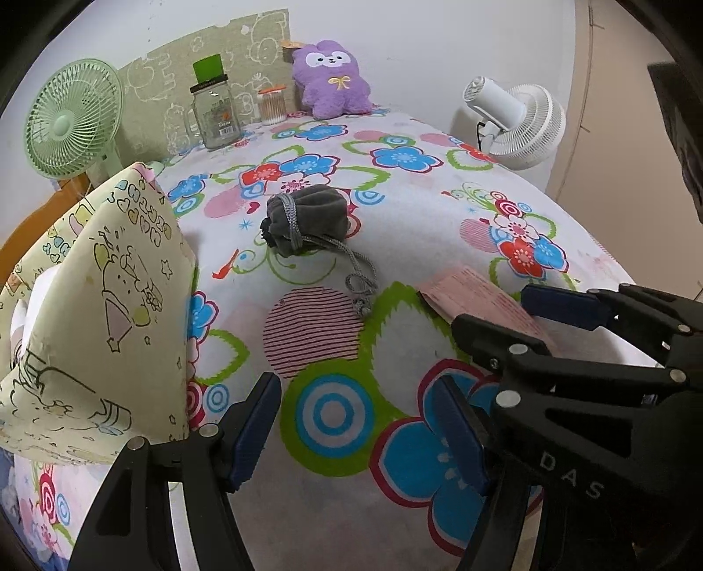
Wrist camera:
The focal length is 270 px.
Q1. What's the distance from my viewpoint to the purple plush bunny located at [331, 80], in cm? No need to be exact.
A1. roughly 37 centimeters

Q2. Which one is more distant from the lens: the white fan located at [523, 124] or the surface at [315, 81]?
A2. the white fan located at [523, 124]

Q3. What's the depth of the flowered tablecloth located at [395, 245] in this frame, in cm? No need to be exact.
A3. roughly 18 centimeters

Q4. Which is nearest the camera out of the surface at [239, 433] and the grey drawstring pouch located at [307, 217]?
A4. the surface at [239, 433]

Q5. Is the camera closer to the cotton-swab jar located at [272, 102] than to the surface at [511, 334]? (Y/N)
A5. N

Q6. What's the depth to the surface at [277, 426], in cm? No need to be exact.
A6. roughly 12 centimeters

